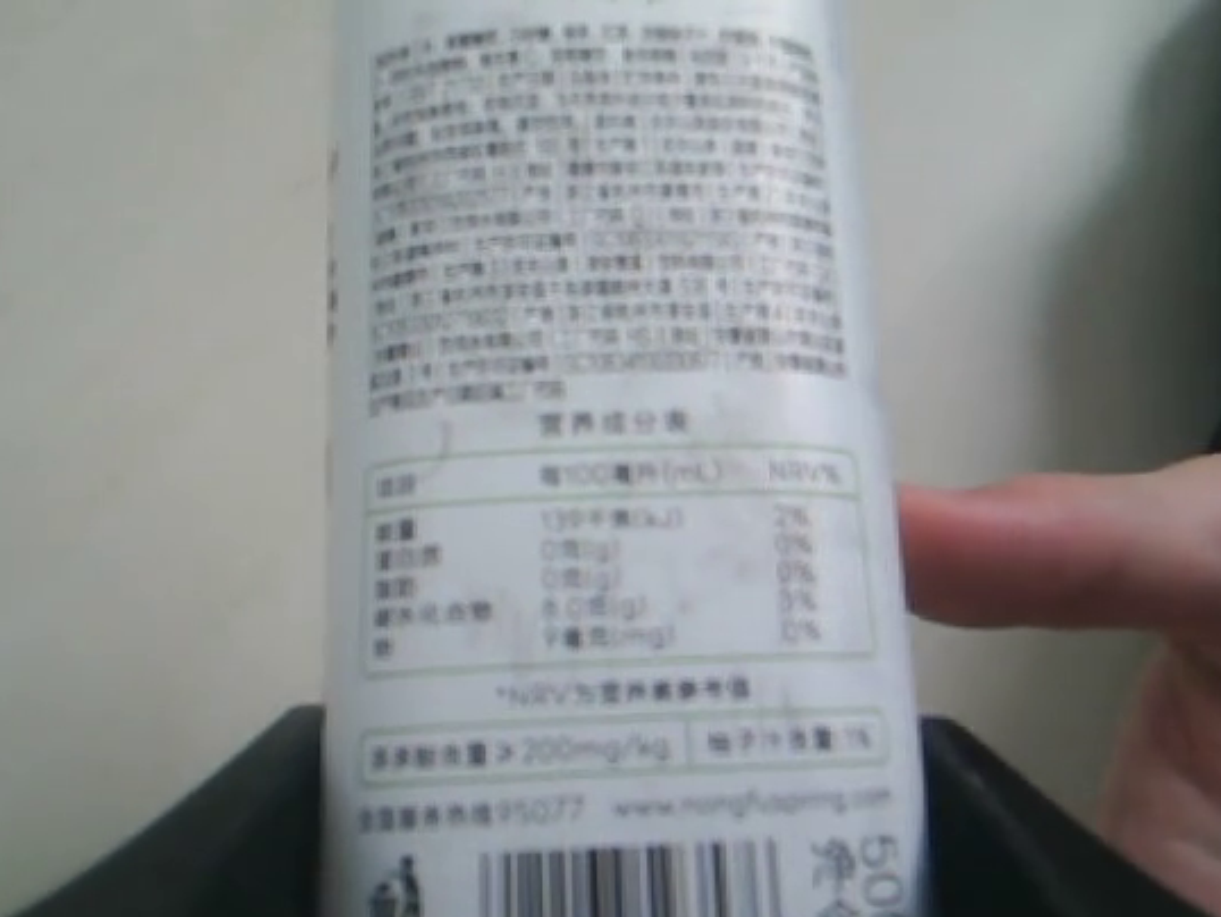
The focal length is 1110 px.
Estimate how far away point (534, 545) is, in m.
0.10
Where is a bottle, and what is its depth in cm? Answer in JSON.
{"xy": [625, 827], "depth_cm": 9.7}
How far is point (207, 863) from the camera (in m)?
0.08
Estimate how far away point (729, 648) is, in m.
0.10
